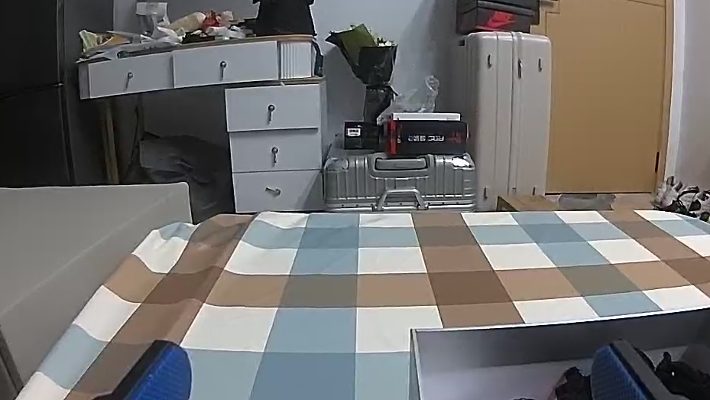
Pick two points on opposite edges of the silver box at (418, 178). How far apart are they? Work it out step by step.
Actual size ~ 47.1 cm
Edge pixels: (322, 178), (474, 178)
Size in pixels = 474 - 322 = 152 px
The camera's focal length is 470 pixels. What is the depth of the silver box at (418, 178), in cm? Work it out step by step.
Depth = focal length * actual size / size in pixels = 470 * 47.1 / 152 = 145.6 cm
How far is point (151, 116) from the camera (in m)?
1.944
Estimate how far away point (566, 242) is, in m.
0.498
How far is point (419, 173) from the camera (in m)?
1.435
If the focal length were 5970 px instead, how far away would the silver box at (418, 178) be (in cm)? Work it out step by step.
Depth = focal length * actual size / size in pixels = 5970 * 47.1 / 152 = 1849.9 cm
